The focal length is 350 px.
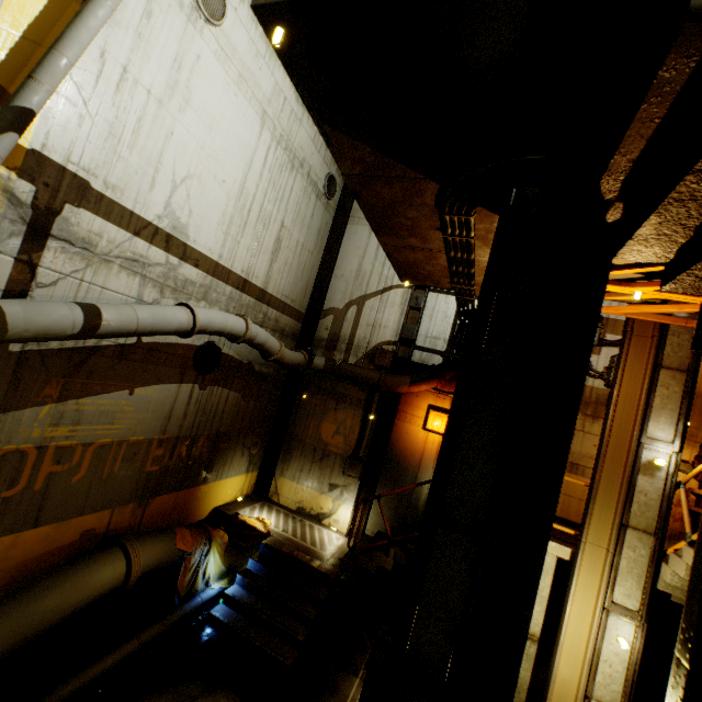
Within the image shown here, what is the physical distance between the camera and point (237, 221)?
27.0 feet

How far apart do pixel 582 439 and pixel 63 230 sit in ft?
38.0

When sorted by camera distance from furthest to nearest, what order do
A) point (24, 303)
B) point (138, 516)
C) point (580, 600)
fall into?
1. point (138, 516)
2. point (580, 600)
3. point (24, 303)

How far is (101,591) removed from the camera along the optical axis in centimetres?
565

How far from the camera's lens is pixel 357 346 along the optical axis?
451 inches

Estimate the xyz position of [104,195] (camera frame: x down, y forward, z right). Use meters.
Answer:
(-2.45, 5.53, -3.88)

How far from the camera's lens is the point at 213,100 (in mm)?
6910

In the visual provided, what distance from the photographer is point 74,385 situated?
576cm

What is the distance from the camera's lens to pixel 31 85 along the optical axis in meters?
4.11

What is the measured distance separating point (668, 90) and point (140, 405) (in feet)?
26.9

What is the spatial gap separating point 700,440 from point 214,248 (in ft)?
39.6

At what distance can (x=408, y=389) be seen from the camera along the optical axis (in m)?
10.0

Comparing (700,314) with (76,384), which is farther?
(76,384)

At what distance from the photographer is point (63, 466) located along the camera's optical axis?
19.3 feet

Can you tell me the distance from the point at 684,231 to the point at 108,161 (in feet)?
23.7

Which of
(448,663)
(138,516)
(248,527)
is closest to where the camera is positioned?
(448,663)

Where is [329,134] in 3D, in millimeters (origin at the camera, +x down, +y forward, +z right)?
(-2371, 3842, -234)

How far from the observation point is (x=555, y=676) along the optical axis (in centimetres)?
616

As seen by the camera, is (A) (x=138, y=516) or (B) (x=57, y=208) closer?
(B) (x=57, y=208)

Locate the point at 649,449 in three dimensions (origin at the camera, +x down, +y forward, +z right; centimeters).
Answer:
(180, 643, 547)

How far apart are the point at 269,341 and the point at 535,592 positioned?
6.70 m

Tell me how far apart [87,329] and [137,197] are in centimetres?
274

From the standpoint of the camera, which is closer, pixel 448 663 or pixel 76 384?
pixel 448 663
